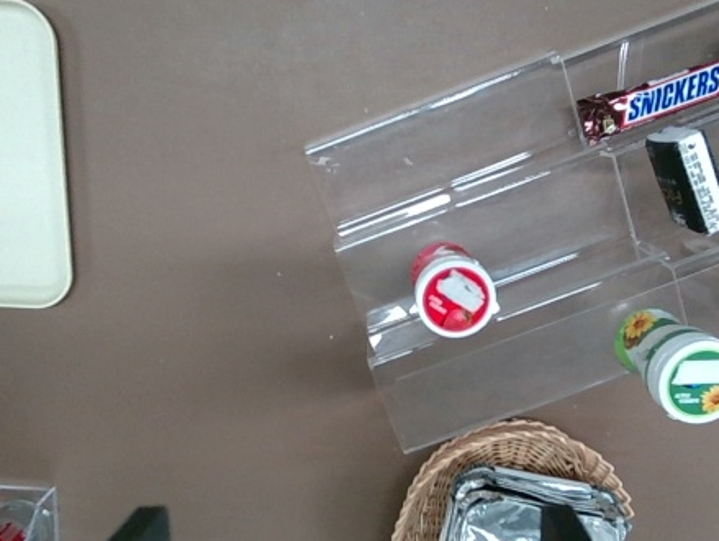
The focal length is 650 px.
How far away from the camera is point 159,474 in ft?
2.113

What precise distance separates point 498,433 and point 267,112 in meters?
0.358

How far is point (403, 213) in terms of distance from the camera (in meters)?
0.571

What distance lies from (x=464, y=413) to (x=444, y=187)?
0.643ft

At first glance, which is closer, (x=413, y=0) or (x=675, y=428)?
(x=413, y=0)

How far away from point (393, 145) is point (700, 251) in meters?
0.275

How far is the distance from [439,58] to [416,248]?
163 millimetres

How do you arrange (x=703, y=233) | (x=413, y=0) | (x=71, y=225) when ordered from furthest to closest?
(x=71, y=225), (x=413, y=0), (x=703, y=233)

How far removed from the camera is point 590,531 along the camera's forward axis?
0.544 metres

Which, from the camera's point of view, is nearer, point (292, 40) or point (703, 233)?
point (703, 233)

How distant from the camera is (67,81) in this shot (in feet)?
1.856

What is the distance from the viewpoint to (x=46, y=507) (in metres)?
0.652

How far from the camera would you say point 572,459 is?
0.599 m

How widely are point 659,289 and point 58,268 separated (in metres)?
0.508

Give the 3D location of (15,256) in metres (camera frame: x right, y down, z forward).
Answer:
(-0.302, -0.012, 0.600)

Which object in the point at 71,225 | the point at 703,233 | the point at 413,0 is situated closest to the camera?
the point at 703,233

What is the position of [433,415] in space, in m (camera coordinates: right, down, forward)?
(0.057, 0.111, 0.493)

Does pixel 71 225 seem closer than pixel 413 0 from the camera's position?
No

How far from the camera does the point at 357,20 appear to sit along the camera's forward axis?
0.544 meters

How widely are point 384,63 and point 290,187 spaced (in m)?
0.133

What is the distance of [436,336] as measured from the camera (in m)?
0.550

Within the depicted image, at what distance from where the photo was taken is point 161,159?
1.893ft

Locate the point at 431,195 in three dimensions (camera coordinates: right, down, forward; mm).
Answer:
(63, -65, 567)
